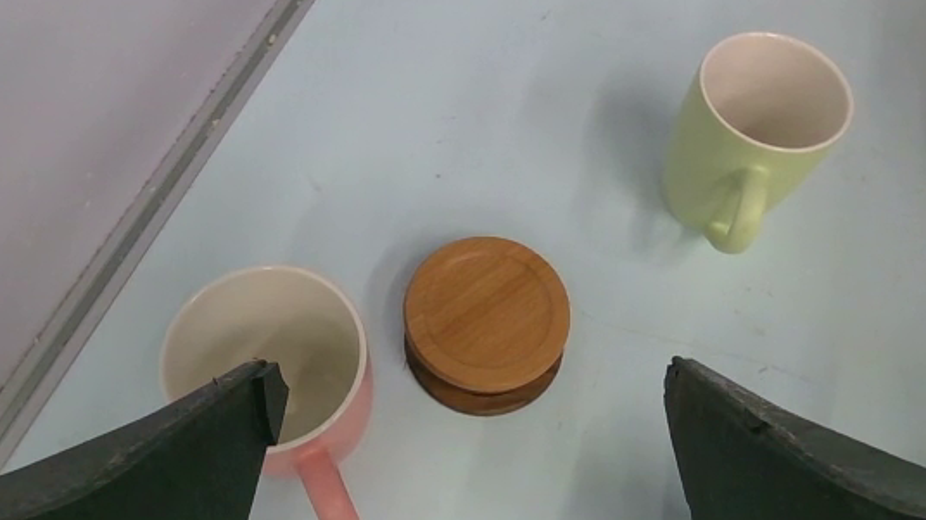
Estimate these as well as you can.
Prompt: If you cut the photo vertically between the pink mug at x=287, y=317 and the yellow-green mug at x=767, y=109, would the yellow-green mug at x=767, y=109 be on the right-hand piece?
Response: yes

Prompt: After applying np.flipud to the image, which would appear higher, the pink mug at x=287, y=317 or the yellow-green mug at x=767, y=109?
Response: the pink mug

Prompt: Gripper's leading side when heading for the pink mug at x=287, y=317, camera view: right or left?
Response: left

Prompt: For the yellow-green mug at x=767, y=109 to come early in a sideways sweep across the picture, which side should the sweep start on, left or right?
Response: right

